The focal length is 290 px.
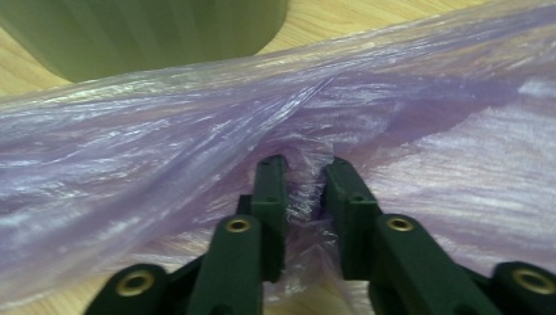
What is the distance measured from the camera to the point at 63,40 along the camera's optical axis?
12.0cm

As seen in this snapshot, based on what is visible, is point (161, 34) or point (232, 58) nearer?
point (161, 34)

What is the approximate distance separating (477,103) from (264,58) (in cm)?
10.0

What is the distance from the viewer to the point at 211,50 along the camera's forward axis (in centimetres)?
12.6

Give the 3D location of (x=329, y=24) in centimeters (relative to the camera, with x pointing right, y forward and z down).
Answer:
(3.2, 17.4, -8.2)

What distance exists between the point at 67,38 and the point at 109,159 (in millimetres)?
60

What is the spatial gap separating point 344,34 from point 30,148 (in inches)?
6.30

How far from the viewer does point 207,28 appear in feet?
0.42

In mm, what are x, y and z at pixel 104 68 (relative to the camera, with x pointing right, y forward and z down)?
(-72, 118, -37)

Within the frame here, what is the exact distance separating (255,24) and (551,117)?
0.442 feet

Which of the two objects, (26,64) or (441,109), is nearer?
(441,109)

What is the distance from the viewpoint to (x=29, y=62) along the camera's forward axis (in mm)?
154

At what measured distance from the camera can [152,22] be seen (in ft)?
0.38

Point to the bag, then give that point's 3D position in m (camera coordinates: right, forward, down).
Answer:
(405, 131), at (0.051, 0.114, -0.010)

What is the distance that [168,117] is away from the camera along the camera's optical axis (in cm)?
11.3

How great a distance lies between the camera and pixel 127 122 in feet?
0.36

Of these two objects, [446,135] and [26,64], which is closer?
[446,135]

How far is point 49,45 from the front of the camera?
125 mm
